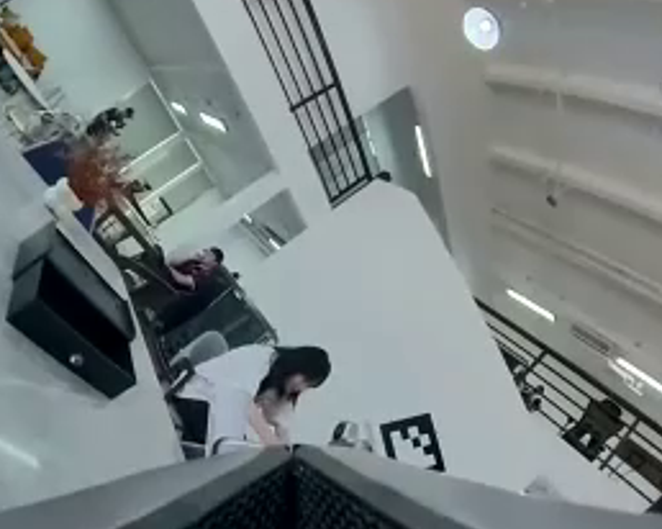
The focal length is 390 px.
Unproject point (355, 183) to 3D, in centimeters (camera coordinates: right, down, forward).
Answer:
(35.5, -114.3, 544.4)

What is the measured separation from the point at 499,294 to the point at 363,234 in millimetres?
4492

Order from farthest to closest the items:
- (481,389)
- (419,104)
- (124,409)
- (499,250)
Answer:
(499,250) > (419,104) > (481,389) > (124,409)

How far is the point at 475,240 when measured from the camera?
7.23 metres

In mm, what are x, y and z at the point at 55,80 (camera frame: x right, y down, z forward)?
(-4226, -2873, 4793)

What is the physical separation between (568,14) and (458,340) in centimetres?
407.2

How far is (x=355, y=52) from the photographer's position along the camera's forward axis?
4525mm

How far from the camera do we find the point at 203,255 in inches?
144.78

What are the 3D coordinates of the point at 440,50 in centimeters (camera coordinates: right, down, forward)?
(159.2, -300.8, 503.9)

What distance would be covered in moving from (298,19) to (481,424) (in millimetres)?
4414

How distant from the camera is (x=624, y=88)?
3.91 metres

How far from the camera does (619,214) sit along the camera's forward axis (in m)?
4.90

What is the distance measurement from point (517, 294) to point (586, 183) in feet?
9.93

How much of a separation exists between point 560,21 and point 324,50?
2953mm

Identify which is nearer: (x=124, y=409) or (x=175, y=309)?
(x=124, y=409)

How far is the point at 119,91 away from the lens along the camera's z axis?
211.75 inches

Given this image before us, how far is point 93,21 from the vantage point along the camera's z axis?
15.400 ft

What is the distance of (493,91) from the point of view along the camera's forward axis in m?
5.47

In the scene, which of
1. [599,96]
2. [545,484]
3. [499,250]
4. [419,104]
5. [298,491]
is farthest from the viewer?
[499,250]

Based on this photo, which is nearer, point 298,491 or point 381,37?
point 298,491

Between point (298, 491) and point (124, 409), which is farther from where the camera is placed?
point (124, 409)

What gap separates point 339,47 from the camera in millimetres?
4384

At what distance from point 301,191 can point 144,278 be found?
2.94 metres
